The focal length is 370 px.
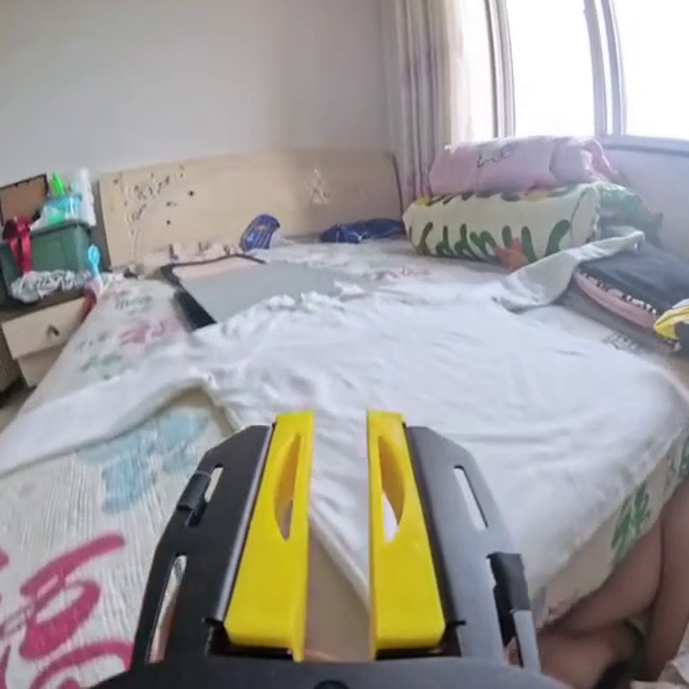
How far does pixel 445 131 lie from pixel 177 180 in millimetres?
1983

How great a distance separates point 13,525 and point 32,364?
7.053 feet

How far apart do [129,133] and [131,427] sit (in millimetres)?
2829

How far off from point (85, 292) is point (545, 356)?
7.530ft

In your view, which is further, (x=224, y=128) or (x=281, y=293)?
(x=224, y=128)

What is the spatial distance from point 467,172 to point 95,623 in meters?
2.221

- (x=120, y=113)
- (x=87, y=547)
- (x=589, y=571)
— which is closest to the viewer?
(x=87, y=547)

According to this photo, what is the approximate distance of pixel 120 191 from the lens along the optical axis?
240.3 cm

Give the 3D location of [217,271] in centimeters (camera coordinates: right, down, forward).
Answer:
(-67.4, -40.6, 195.2)

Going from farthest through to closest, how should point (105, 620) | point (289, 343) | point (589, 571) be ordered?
point (289, 343) > point (589, 571) > point (105, 620)

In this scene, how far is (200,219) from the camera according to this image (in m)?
2.675

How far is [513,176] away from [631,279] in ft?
3.240

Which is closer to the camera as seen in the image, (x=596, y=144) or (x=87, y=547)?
(x=87, y=547)

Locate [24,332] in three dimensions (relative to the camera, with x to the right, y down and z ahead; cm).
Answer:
(-187.4, -14.9, 174.7)

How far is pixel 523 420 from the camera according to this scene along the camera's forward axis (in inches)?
17.20

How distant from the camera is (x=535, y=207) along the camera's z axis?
1.434m

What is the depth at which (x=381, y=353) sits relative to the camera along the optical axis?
2.084 ft

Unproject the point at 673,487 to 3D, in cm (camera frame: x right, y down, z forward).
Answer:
(61.2, 23.3, 49.6)

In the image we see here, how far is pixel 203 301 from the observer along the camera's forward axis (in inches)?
48.37

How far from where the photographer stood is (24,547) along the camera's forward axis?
263mm

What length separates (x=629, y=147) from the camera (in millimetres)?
1572

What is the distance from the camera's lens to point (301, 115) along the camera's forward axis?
285.4cm
